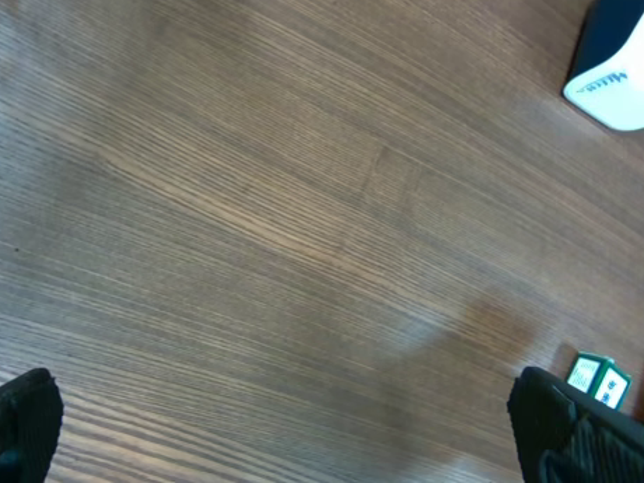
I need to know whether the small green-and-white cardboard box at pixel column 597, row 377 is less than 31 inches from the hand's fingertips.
yes
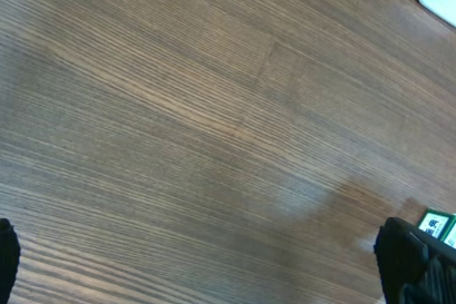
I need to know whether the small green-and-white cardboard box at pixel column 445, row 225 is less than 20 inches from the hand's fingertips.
yes
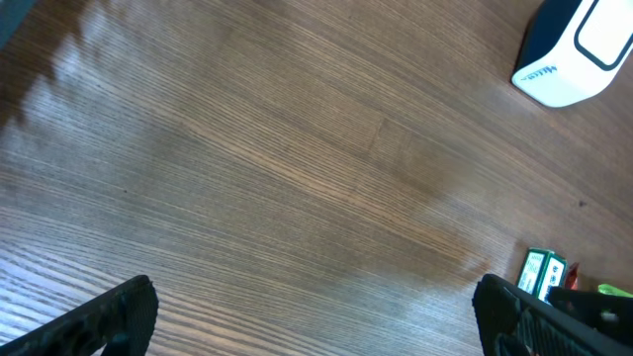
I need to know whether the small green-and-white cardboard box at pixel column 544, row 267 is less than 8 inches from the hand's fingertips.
no
